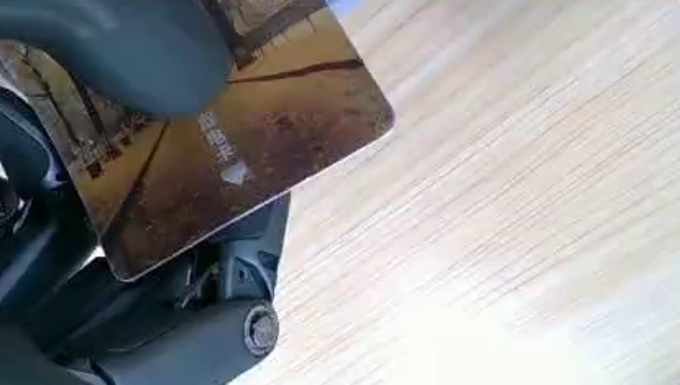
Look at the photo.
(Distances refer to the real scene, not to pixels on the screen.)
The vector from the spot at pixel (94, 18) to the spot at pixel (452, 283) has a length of 19.7 cm.
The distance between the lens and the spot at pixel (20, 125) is 11.6 cm.
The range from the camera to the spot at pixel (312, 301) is 24.1 cm.
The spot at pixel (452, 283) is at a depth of 25.8 cm.
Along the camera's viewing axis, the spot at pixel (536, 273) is 26.9 cm out.
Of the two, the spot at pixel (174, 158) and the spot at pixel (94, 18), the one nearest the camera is the spot at pixel (94, 18).
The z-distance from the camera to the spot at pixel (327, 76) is 11.2 cm.
